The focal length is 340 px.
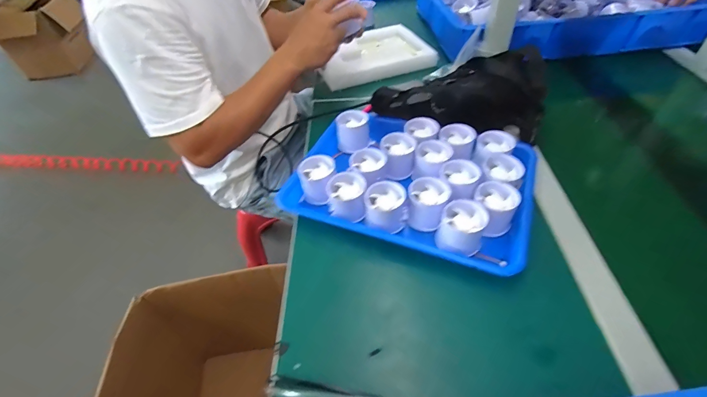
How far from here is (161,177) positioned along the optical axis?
1759 mm

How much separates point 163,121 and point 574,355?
624 mm

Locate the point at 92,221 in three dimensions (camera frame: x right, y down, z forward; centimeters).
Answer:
(-139.6, 12.4, 184.0)

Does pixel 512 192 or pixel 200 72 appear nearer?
pixel 512 192

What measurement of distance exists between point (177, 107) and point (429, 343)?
49.6 centimetres

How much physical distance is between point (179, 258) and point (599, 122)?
2.056m

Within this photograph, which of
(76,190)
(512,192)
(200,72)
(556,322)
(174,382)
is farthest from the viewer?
(76,190)

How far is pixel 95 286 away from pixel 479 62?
2084 mm

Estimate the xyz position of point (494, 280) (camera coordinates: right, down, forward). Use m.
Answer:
(0.170, 0.100, 0.416)

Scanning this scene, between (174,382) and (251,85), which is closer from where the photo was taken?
(251,85)

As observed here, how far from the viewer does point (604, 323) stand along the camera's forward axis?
377 millimetres

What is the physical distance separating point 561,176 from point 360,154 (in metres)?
1.067

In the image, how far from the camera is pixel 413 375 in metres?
0.399

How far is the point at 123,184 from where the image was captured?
5.831 feet

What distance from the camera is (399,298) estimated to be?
0.446 m

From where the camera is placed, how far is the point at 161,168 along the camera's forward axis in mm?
1755

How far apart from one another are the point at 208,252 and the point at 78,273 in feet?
2.149

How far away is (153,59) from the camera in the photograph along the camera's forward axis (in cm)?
50.6

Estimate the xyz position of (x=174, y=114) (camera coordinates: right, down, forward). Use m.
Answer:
(-0.278, -0.131, 0.537)

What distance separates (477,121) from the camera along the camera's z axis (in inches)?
23.82

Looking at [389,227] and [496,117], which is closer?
[389,227]

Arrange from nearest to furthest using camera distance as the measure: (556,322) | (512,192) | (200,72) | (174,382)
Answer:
(556,322) → (512,192) → (200,72) → (174,382)

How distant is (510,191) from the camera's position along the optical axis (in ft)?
1.463
